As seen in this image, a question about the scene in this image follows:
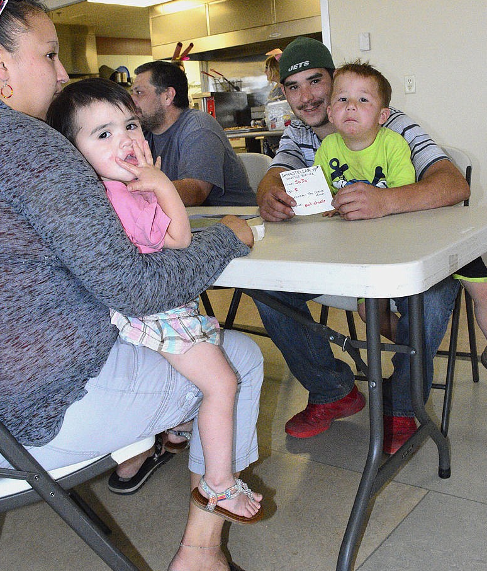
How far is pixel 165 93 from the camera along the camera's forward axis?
257cm

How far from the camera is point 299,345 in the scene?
1.86 metres

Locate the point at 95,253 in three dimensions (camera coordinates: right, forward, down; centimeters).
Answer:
(-21, 95, -5)

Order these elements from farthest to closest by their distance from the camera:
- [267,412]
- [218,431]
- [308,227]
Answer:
[267,412], [308,227], [218,431]

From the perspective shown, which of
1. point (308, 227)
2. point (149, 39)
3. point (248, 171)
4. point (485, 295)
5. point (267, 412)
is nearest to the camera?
point (308, 227)

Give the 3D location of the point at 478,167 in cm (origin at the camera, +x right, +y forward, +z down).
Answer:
(139, 396, -70)

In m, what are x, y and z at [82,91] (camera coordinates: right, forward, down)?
(-0.28, 1.14, -0.33)

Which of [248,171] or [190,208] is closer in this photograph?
[190,208]

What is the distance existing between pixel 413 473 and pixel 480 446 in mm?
235

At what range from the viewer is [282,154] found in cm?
210

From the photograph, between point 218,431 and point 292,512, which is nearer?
point 218,431

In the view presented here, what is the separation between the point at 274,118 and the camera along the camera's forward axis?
5.85 m

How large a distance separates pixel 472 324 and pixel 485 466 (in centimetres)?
56

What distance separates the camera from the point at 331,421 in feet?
6.56

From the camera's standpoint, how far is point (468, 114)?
3932mm

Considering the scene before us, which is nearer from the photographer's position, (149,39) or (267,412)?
(267,412)

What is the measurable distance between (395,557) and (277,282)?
676mm

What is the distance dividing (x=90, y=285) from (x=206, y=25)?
7.02 metres

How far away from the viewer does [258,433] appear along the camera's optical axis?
2054 millimetres

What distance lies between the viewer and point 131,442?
1.09 meters

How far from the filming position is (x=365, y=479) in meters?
1.30

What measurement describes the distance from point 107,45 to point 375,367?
889 cm

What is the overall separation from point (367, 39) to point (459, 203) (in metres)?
2.89
